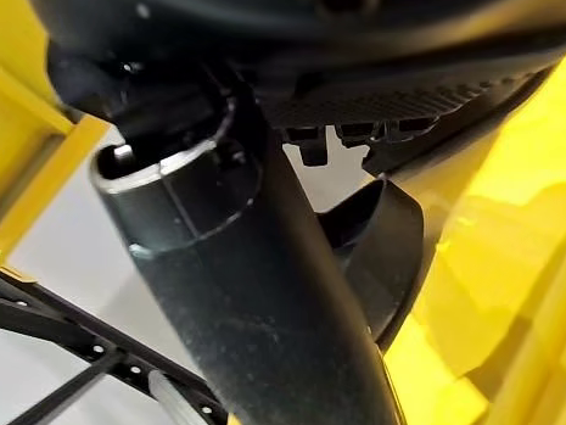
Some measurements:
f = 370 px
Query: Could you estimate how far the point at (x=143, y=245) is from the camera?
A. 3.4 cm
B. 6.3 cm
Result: B
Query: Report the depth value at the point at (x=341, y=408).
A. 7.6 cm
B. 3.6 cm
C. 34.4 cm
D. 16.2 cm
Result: A
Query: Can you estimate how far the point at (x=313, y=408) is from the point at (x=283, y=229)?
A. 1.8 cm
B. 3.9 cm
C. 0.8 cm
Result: B
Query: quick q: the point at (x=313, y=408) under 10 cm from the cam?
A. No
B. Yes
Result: B
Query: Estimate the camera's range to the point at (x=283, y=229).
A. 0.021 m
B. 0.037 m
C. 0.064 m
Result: C
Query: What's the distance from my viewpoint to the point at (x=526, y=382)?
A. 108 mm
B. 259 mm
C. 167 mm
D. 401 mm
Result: A
